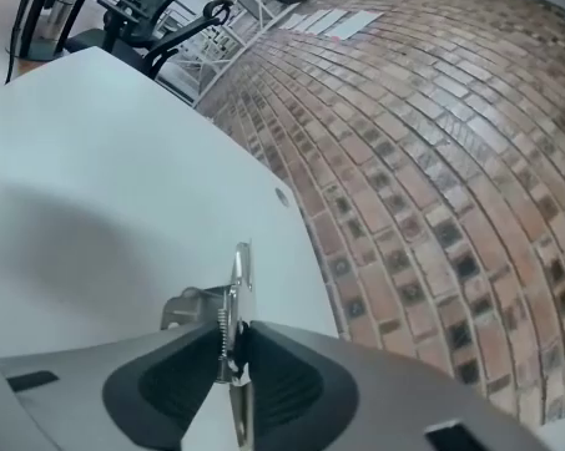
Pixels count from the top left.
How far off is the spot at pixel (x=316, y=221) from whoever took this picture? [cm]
51.1
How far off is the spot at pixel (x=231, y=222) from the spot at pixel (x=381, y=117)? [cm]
53.0
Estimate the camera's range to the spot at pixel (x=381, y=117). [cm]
49.0
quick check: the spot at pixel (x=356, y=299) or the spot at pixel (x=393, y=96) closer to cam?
spot at pixel (x=356, y=299)
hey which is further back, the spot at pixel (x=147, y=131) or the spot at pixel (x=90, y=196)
spot at pixel (x=147, y=131)
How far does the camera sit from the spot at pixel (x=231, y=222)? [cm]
25.1
